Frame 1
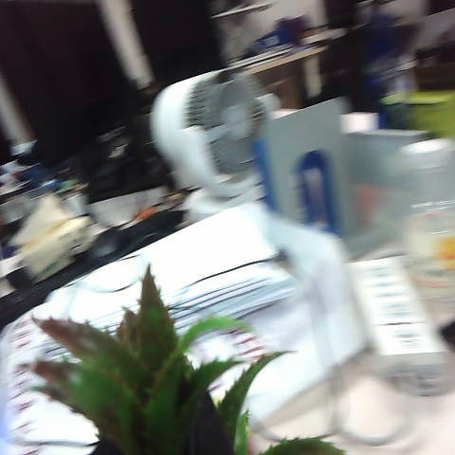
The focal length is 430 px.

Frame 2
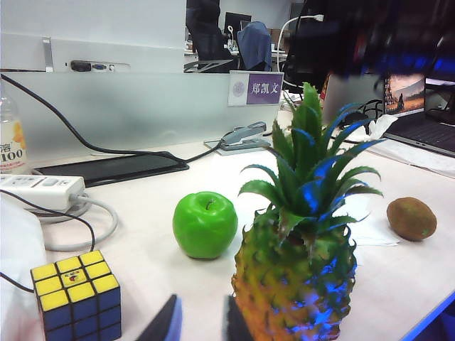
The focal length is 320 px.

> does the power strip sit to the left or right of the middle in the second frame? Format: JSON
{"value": "left"}
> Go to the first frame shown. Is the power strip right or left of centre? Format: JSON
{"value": "right"}
